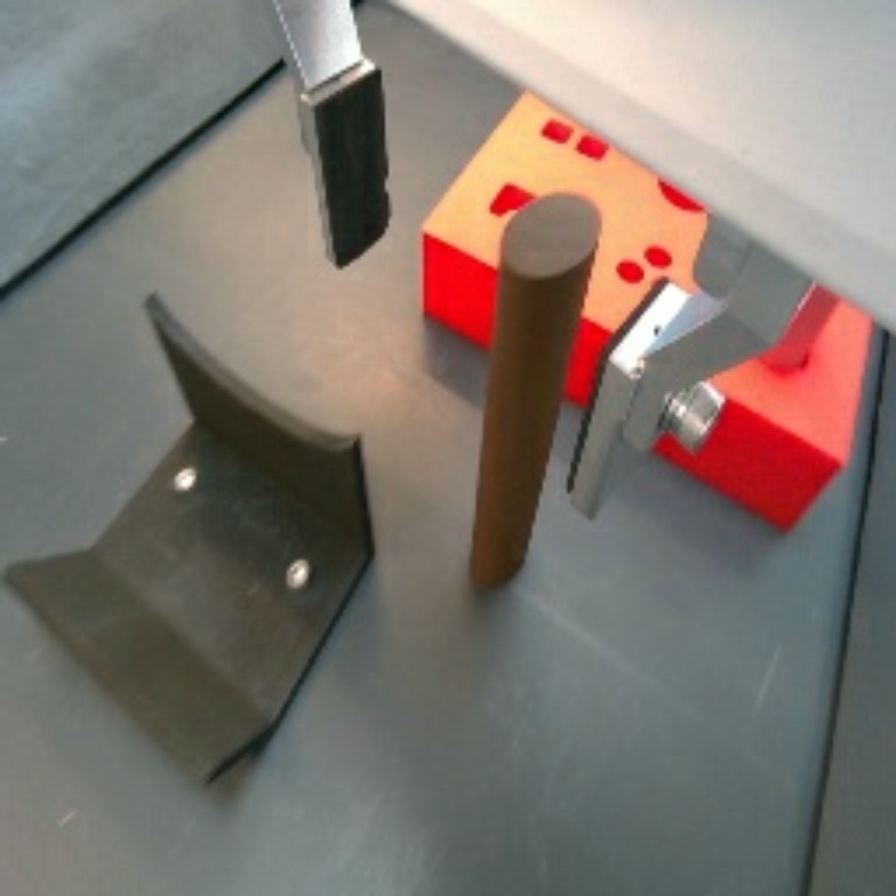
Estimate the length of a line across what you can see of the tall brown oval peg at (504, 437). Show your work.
Real span ≈ 15.1 cm
Edge pixels: (472, 581), (559, 199)
Apparent span = sqrt((559 - 472)^2 + (581 - 199)^2) = 392 px
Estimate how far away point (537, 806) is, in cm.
22.7
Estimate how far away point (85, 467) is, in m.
0.297
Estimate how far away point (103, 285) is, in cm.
35.9
